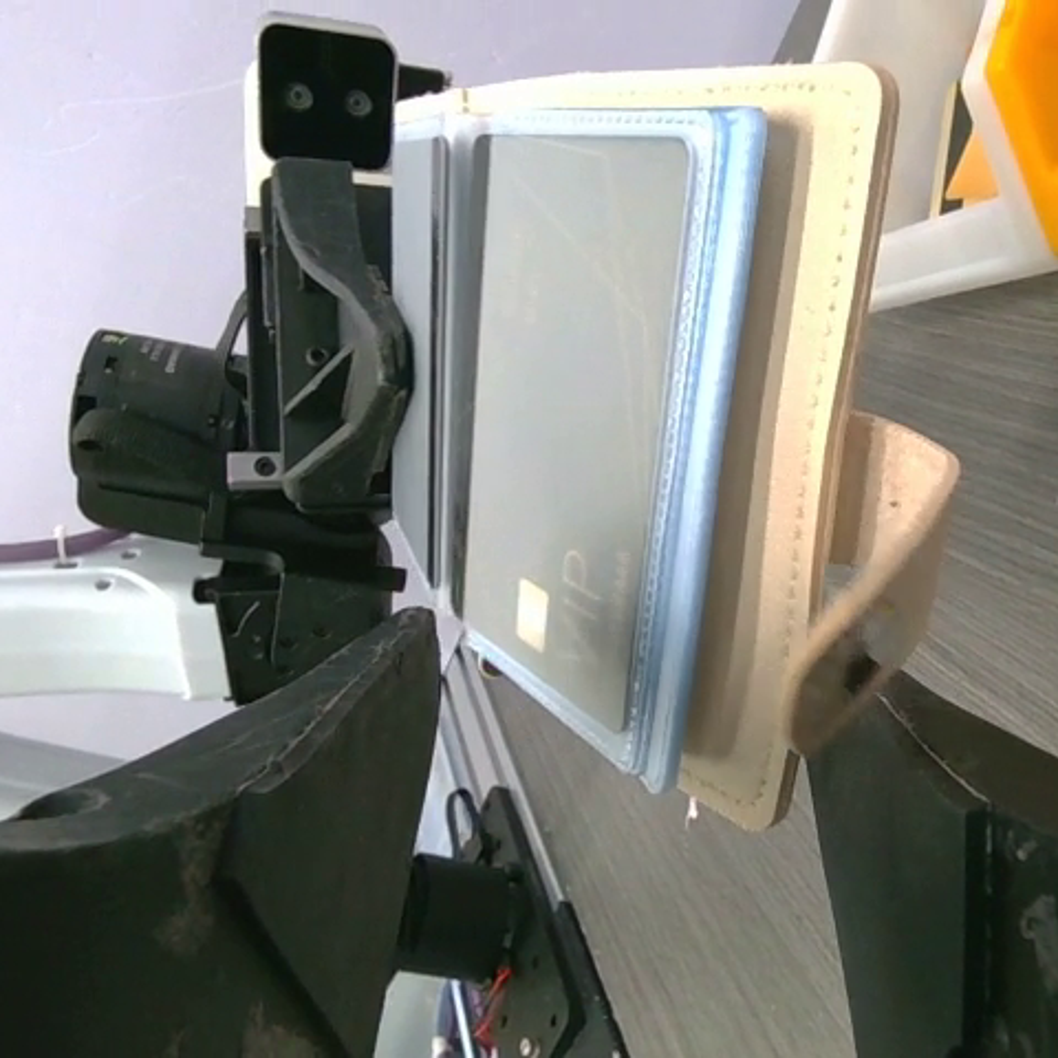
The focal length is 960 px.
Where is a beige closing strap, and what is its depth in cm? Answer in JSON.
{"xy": [887, 530], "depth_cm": 10.4}
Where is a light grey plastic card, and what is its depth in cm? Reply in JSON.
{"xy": [567, 375], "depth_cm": 13.8}
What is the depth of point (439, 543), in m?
0.19
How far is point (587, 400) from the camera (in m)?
0.14
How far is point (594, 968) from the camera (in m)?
0.47
